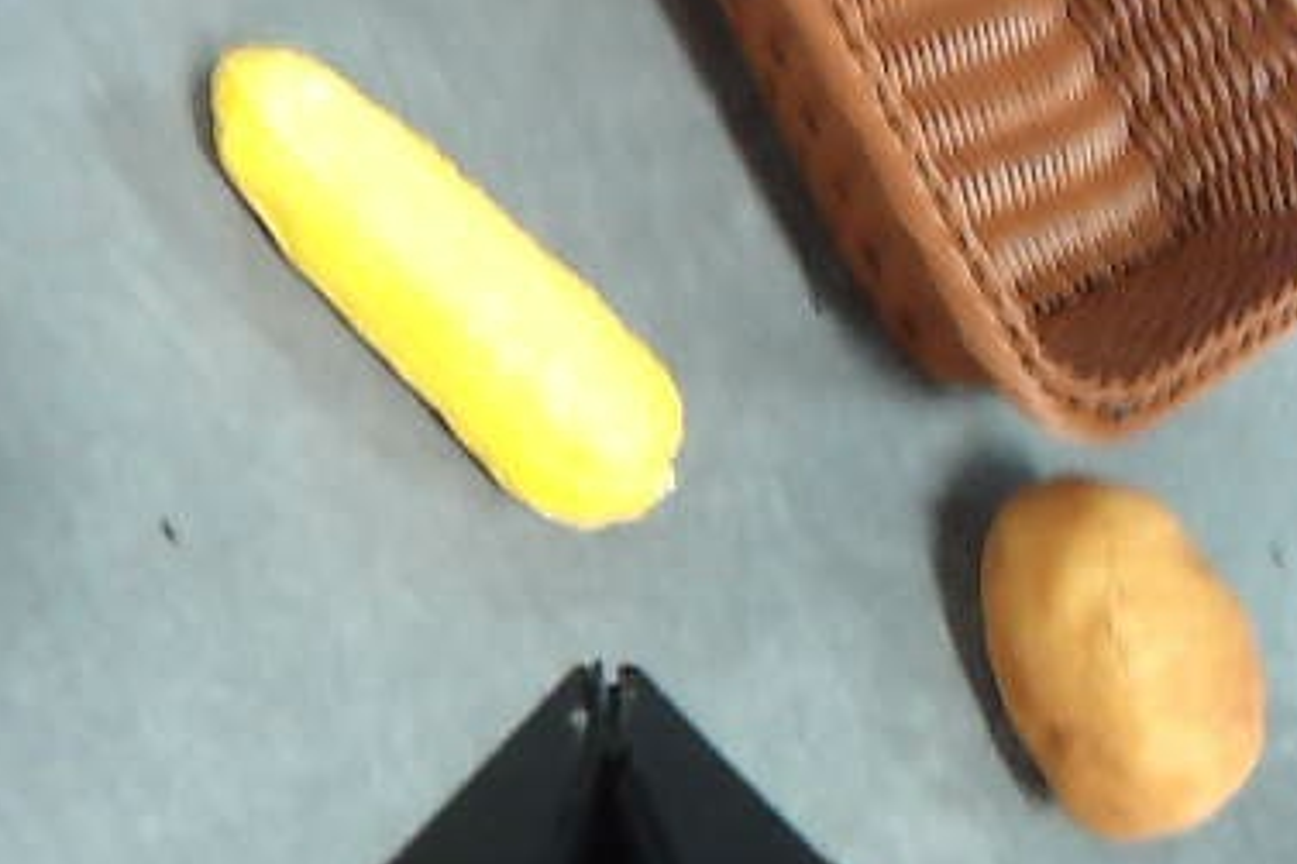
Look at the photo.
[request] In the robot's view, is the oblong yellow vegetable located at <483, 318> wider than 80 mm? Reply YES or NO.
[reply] NO
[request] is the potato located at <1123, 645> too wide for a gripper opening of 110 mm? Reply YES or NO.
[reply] NO
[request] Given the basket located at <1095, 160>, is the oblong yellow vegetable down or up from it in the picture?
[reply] down
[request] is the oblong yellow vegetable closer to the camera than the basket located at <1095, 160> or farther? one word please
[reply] closer
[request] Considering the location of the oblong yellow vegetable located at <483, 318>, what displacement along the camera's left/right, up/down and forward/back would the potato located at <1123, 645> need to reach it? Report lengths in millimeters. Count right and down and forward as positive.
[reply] (-152, -77, -45)
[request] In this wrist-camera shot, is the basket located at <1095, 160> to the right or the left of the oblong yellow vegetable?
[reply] right
